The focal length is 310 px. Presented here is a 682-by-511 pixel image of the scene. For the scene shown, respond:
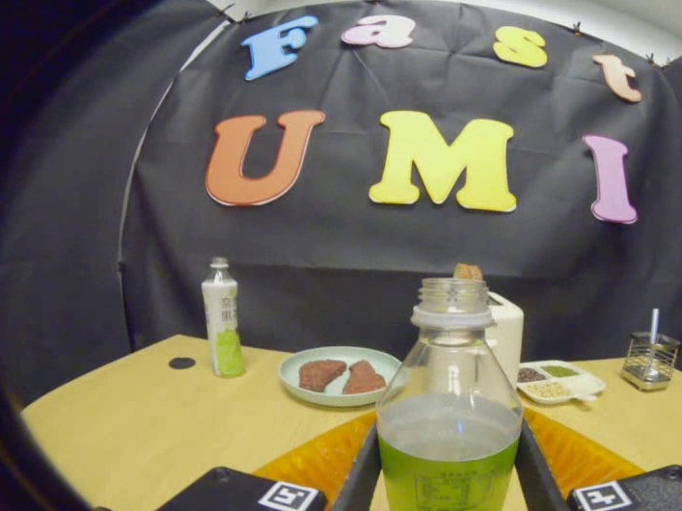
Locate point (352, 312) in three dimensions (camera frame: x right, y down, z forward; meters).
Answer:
(0.023, 0.143, 0.676)

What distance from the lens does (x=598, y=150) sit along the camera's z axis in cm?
58.7

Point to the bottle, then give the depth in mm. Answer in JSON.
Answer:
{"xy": [449, 440], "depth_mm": 82}

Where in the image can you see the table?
(146, 420)

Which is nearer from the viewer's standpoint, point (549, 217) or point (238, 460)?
point (238, 460)

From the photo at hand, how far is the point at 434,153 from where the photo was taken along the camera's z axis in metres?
0.683

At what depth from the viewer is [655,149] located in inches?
21.07

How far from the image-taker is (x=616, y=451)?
0.164 meters

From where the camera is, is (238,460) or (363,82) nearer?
(238,460)

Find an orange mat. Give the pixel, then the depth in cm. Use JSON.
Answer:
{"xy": [318, 454], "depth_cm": 9.8}

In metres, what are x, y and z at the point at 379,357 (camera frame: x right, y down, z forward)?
(0.066, 0.220, 0.562)

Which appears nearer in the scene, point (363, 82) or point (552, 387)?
point (552, 387)

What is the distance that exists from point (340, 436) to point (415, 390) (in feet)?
0.150

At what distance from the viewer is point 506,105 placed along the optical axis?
66.2 centimetres

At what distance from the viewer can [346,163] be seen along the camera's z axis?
2.349 feet

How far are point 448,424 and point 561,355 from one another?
0.714 metres

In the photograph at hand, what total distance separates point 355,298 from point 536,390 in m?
0.428

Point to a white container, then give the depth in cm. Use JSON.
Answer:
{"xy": [507, 329], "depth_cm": 32.5}

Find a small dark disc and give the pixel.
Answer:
(181,363)

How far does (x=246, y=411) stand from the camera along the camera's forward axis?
0.366m

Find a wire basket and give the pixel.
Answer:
(649,361)

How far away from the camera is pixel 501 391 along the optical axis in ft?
0.303

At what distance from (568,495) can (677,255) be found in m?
0.994
